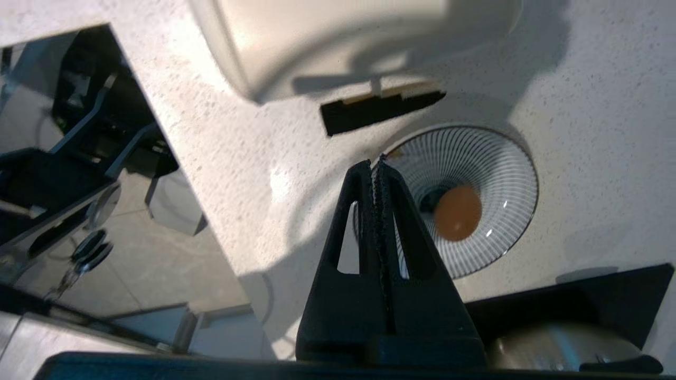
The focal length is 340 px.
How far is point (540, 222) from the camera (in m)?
0.387
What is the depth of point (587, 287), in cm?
44.3
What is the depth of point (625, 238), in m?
0.410
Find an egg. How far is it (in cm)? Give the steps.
Location: (458, 206)
Edges: (453, 188), (463, 238)
Size in the image = √((463 − 453)² + (238 − 188)²) = 51 px
True size ≈ 4.8 cm
Depth = focal length × true size ÷ size in the image = 340 × 4.8 ÷ 51 = 32.0 cm
